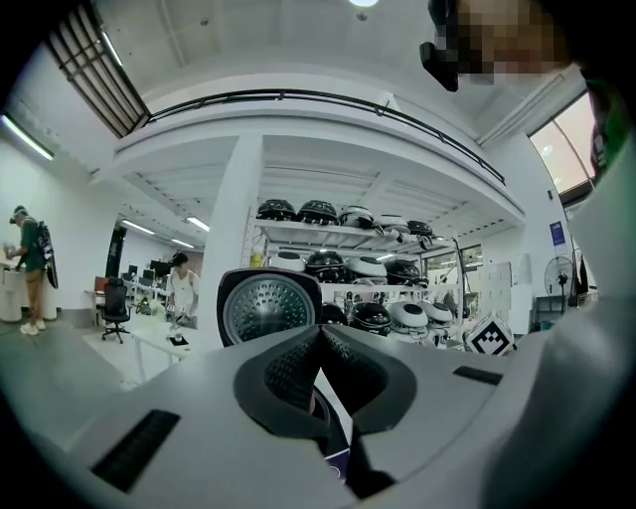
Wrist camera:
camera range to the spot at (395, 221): 117cm
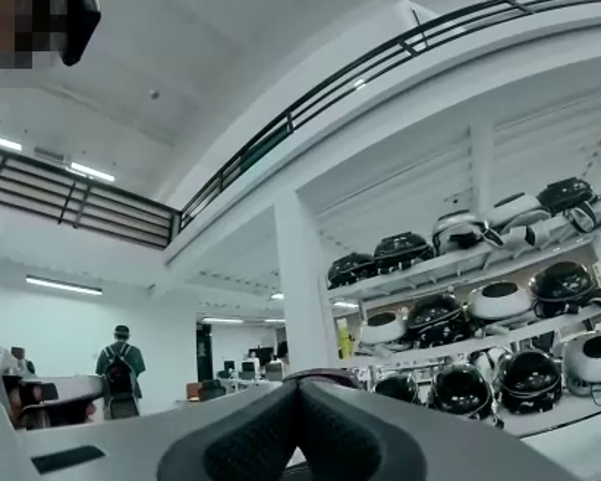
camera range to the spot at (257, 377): 527cm
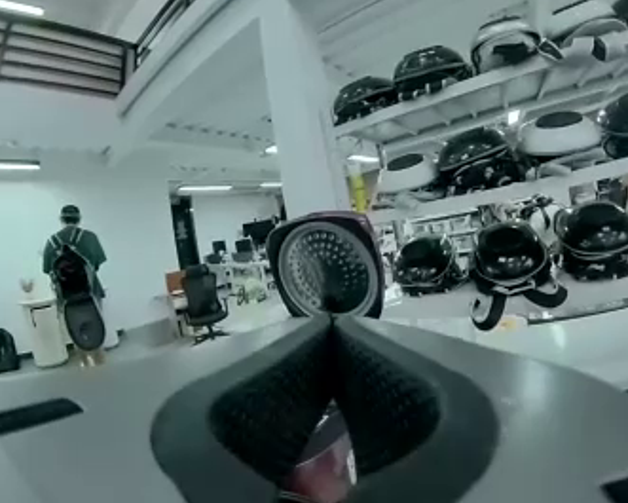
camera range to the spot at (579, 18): 53cm
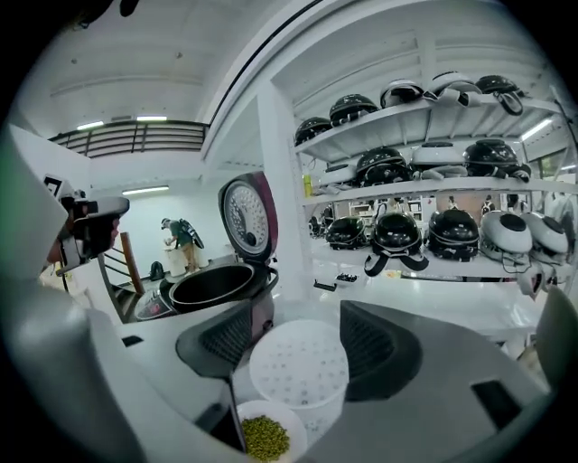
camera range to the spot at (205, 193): 378cm
